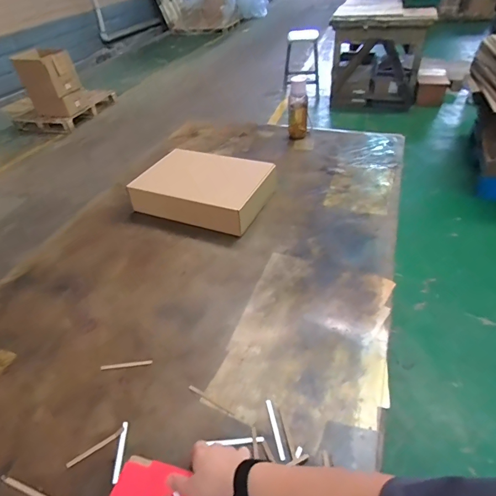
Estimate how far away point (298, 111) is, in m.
1.32
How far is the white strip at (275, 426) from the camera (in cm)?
58.8
